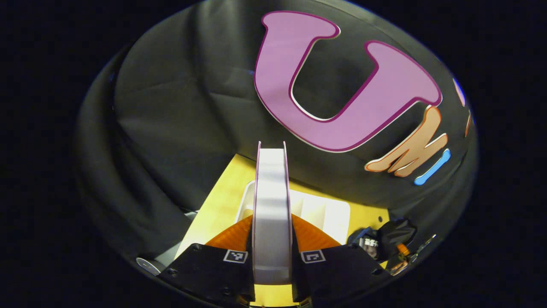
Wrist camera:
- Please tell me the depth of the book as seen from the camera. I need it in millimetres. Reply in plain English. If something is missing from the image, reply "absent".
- Along the camera's viewing axis, the book is 113 mm out.
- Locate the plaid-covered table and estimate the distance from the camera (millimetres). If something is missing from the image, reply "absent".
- absent
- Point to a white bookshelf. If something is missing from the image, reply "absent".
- (324, 211)
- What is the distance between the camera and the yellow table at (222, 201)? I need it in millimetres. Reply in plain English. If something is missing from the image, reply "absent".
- The yellow table at (222, 201) lies at roughly 447 mm from the camera.
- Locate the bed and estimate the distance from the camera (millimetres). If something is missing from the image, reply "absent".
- absent
